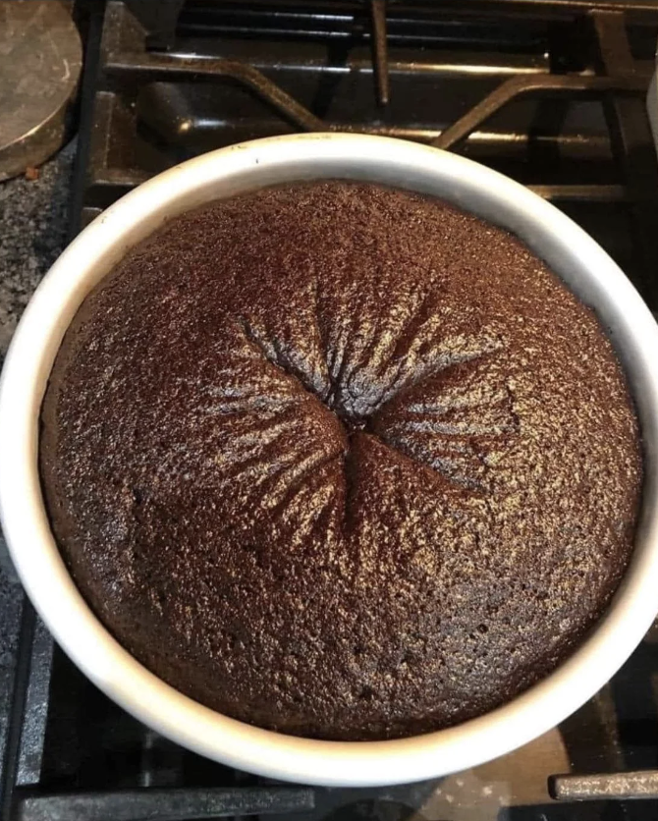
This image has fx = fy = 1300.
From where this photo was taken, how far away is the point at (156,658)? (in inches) 18.5 inches.
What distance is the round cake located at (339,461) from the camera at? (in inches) 18.9 inches.
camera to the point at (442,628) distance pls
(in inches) 18.3 inches.
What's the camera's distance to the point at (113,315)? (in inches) 20.0 inches.
